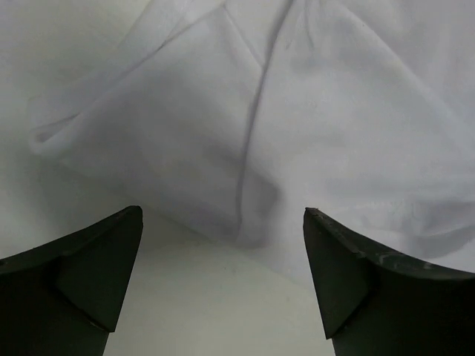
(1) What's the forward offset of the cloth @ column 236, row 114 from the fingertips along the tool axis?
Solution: 4.5 cm ahead.
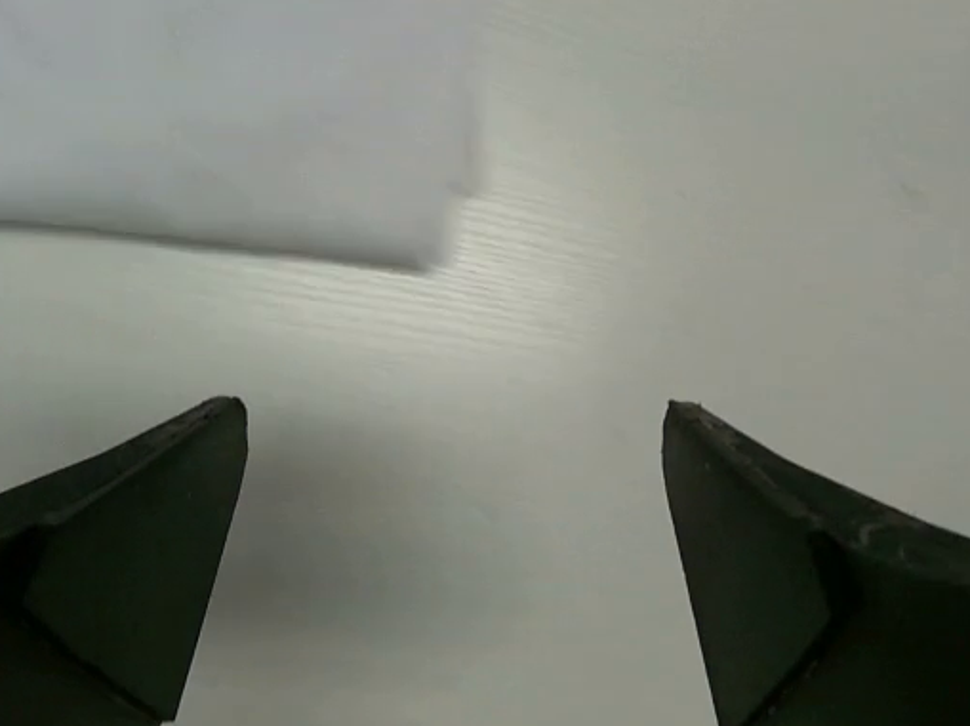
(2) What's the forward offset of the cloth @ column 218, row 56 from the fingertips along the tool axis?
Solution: 17.2 cm ahead.
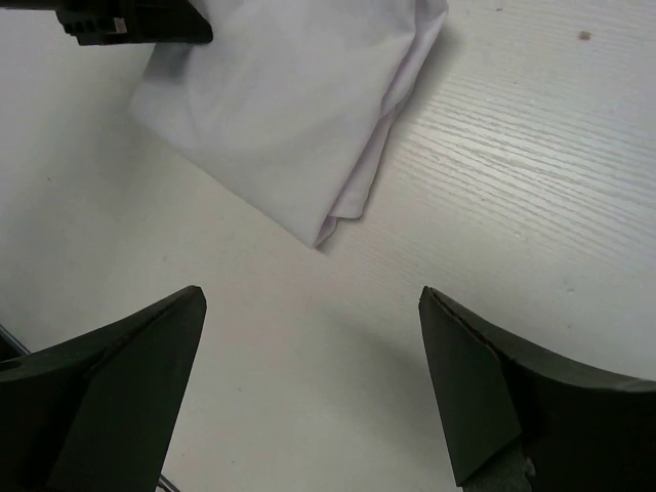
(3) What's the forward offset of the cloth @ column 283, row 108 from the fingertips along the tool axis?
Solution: 21.5 cm ahead.
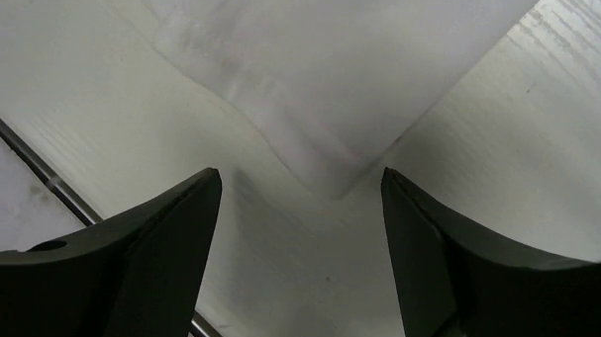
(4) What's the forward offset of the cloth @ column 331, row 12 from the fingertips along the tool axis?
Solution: 4.1 cm ahead.
